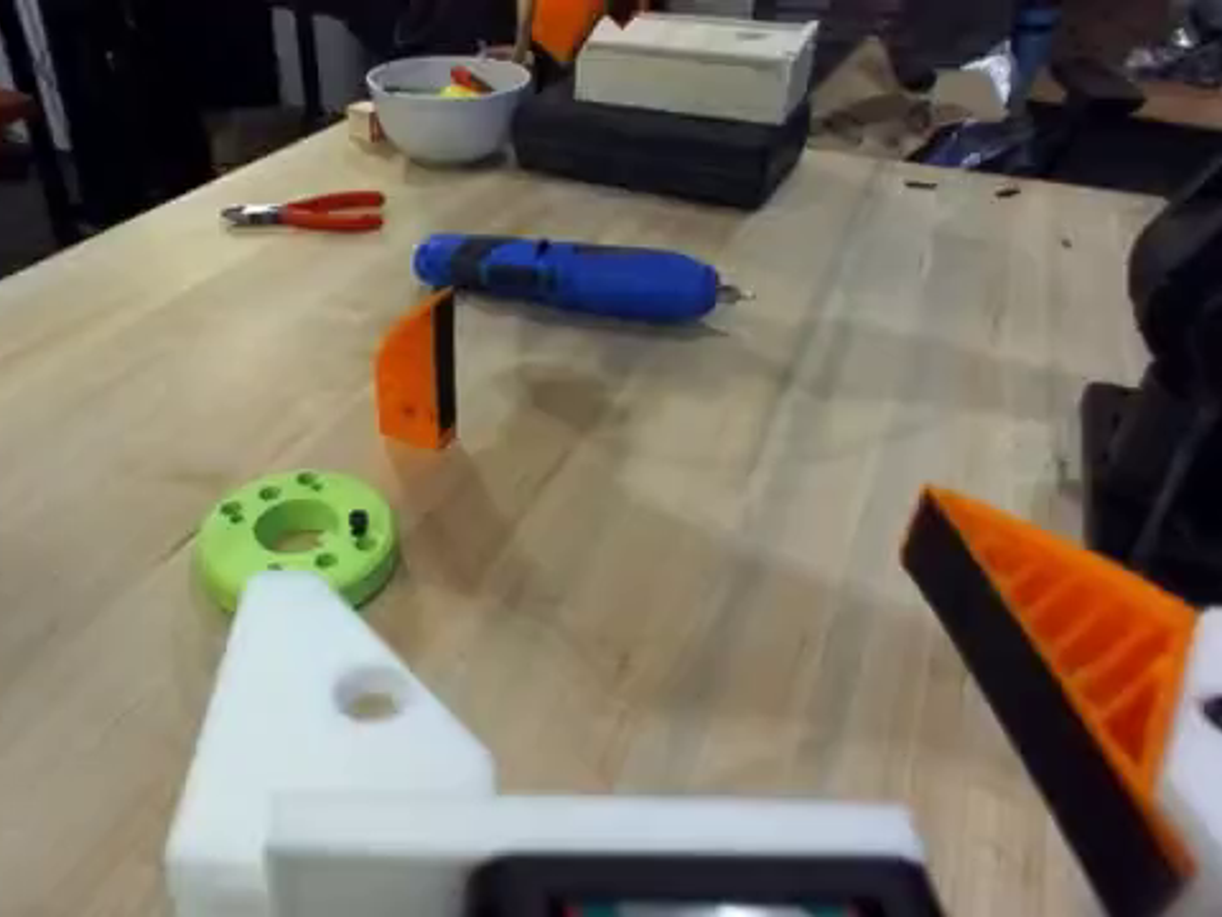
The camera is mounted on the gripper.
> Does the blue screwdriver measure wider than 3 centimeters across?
Yes.
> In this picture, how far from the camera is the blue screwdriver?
Around 59.2 centimeters.
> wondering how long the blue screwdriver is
Around 22.8 centimeters.
